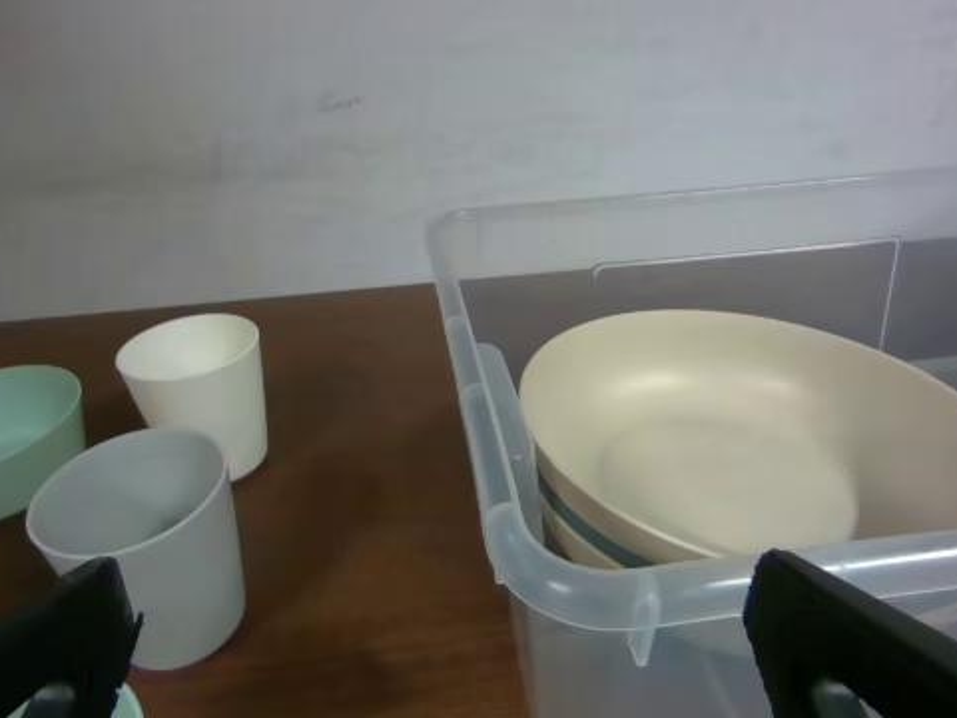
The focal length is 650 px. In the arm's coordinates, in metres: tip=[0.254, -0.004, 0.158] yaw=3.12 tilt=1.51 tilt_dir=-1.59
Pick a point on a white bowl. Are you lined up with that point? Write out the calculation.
White bowl: pixel (744, 437)
Going straight down, the gripper lands: below the picture
Error right in the picture ≈ 0.152 m
Error up in the picture ≈ 0.218 m
Picture right, in the arm's axes = (cos(yaw), sin(yaw)) = (cos(3.12), sin(3.12)) = (-1.000, 0.022)
Picture up, in the arm's axes = (-sin(yaw), cos(yaw)) = (-0.022, -1.000)
Move = error right × picture right + error up × picture up = 0.152 × (-1.000, 0.022) + 0.218 × (-0.022, -1.000) = (-0.157, -0.215) m
Goal = tip + move = (0.254, -0.004) + (-0.157, -0.215) = (0.097, -0.219) m
Length of the move = √((-0.157)² + (-0.215)²) = 0.266 m
Lined up (within 0.02 m)? 0.266 ≥ 0.02, so no
